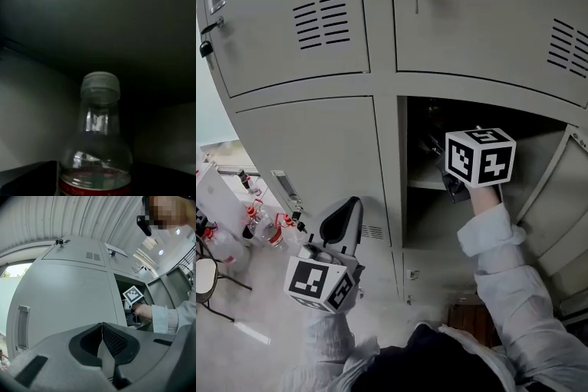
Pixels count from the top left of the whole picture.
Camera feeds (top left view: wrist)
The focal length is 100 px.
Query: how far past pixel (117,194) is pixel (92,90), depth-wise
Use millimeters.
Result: Something like 35 millimeters.
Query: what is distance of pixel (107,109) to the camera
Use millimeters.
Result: The camera is 87 millimeters from pixel (107,109).
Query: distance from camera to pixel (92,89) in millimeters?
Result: Roughly 88 millimeters from the viewpoint.
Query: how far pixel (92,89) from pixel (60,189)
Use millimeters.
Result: Roughly 86 millimeters in a straight line.
